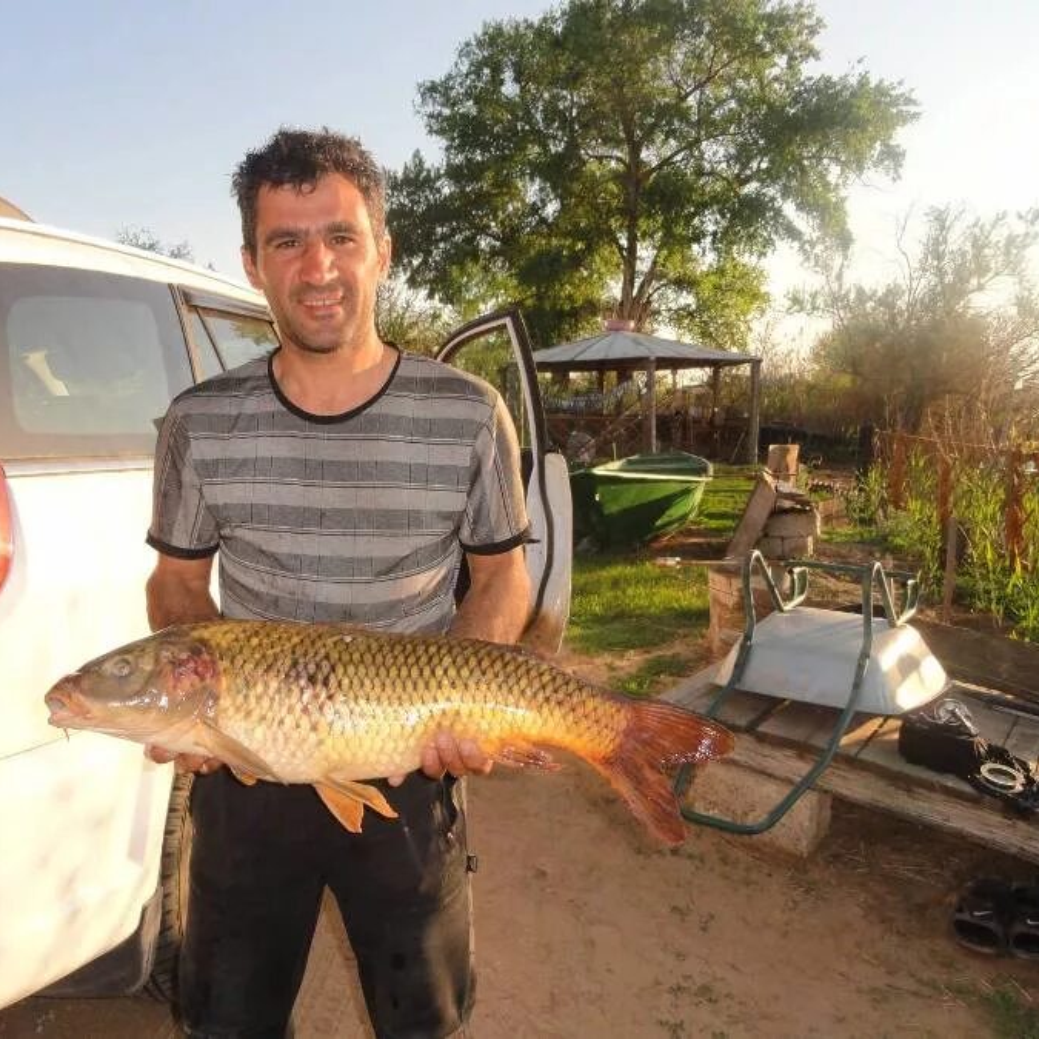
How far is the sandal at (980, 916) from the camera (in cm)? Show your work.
Endpoints: (979, 879), (979, 951)
Real size ~ 30.4 cm
Apparent size = 951 - 879 = 72 px
Focal length ~ 810 px
Distance = focal length * real size / apparent size = 810 * 30.4 / 72 = 342.0 cm
